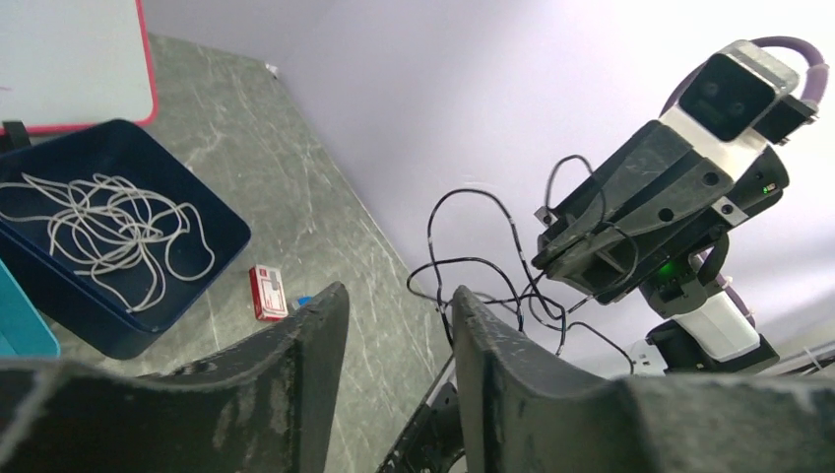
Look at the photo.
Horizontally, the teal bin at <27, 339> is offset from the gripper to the left.
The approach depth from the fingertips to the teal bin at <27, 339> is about 51 mm.
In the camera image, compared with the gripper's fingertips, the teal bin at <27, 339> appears lower.
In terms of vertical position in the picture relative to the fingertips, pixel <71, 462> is further down.
